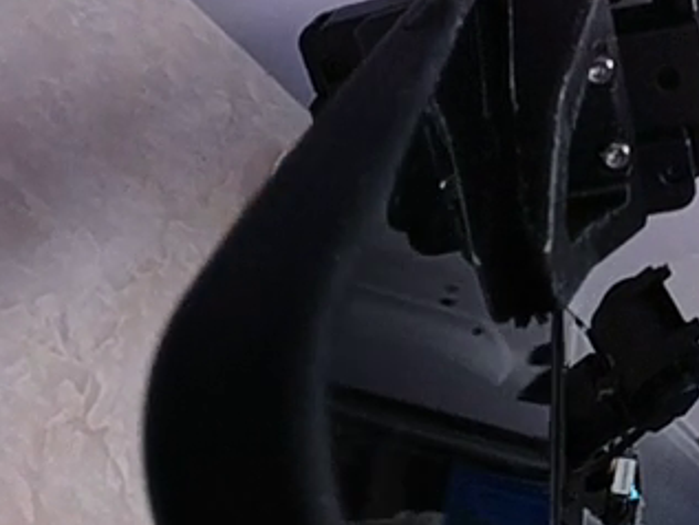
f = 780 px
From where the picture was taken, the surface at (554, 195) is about 12.3 centimetres away.
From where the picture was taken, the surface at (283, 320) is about 4.4 centimetres away.
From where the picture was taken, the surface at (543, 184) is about 12.3 centimetres away.
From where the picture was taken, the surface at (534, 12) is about 15.0 centimetres away.
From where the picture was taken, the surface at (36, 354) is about 31.9 centimetres away.
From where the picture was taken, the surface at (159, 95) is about 51.1 centimetres away.
